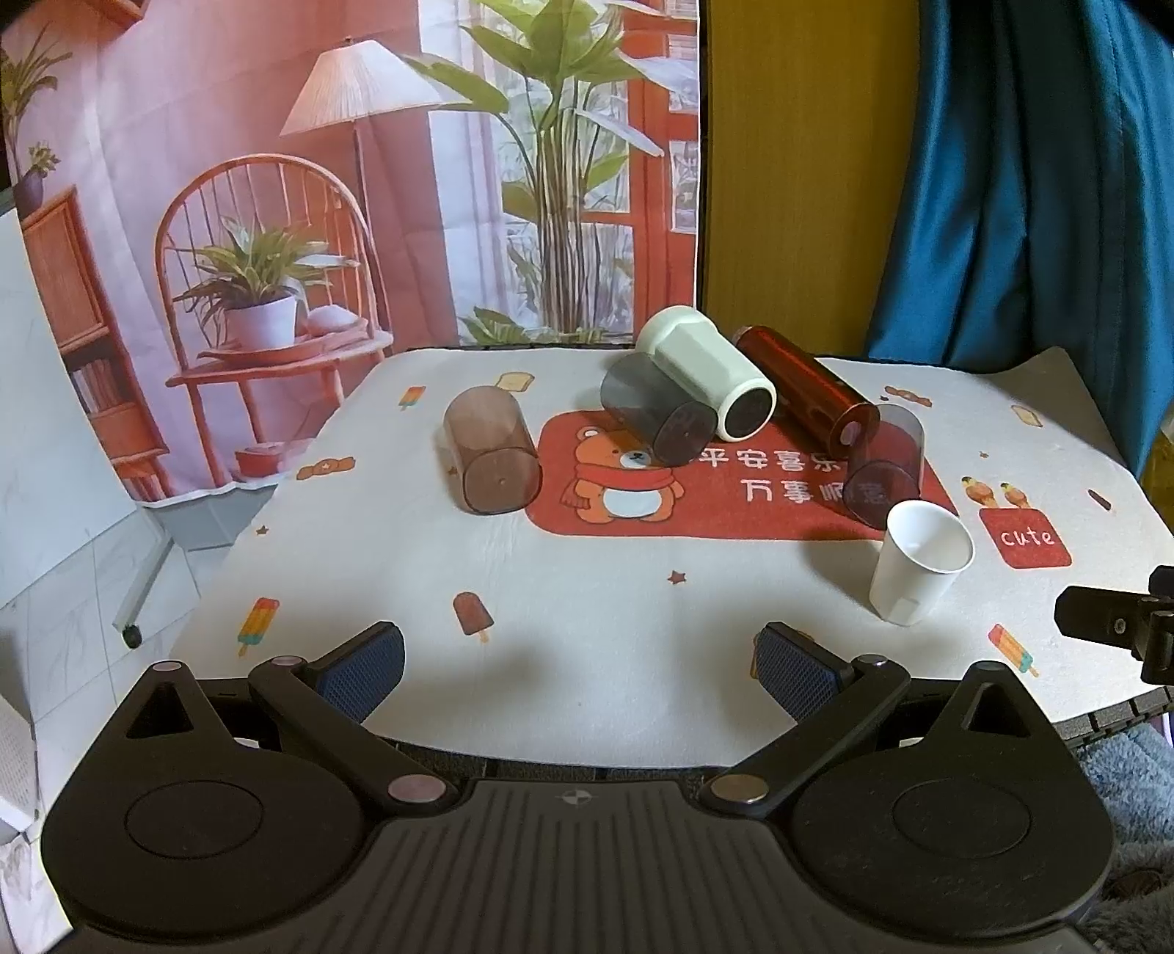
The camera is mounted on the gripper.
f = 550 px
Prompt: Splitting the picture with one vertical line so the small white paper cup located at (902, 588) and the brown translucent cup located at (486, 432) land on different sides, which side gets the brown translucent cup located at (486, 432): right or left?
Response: left

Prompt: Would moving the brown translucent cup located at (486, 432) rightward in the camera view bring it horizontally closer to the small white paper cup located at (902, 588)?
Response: yes

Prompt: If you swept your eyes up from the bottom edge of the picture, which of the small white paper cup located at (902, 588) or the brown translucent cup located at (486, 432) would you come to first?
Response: the small white paper cup

